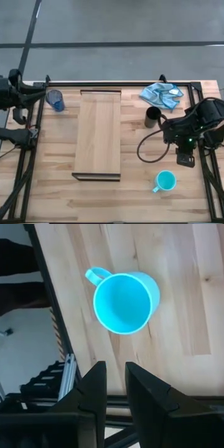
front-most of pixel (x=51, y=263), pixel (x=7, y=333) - Pixel (x=51, y=263).
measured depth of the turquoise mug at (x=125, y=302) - 36.6 cm.
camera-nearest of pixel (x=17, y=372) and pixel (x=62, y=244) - Pixel (x=62, y=244).
